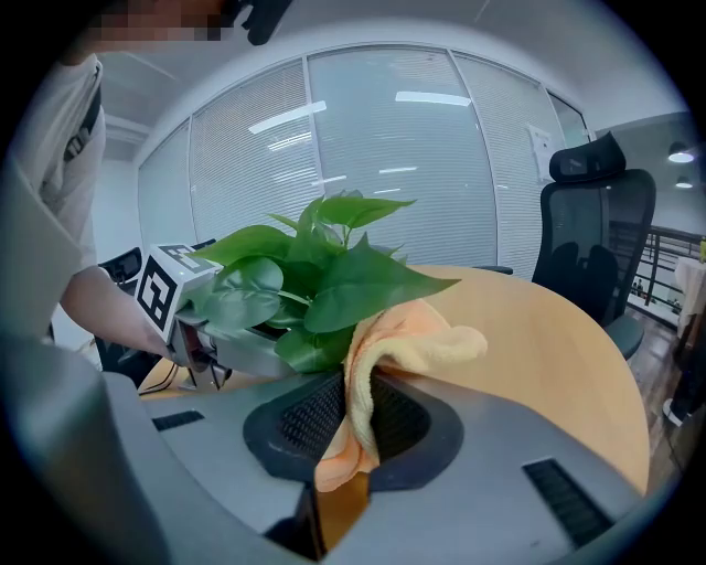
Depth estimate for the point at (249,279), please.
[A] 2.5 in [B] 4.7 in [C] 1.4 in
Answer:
B
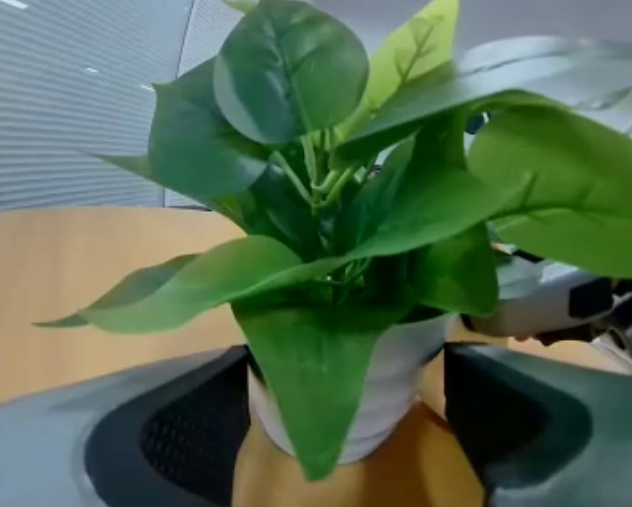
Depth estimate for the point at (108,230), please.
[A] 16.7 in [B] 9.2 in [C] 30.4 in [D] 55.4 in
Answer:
A
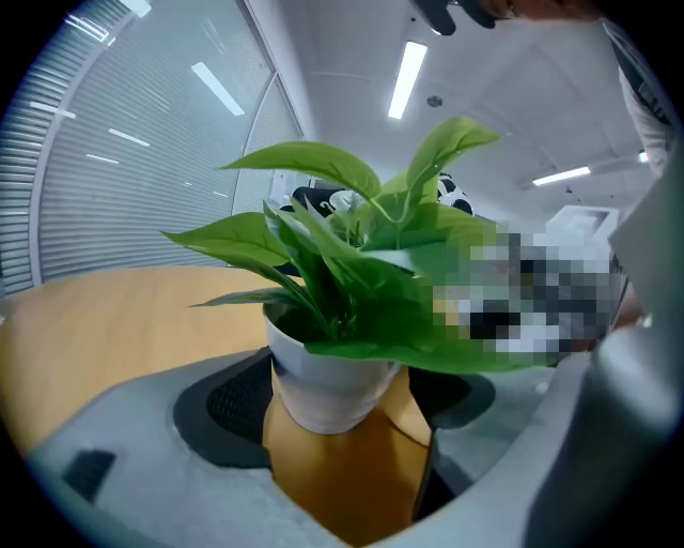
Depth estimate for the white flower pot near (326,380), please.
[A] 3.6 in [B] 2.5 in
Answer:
B
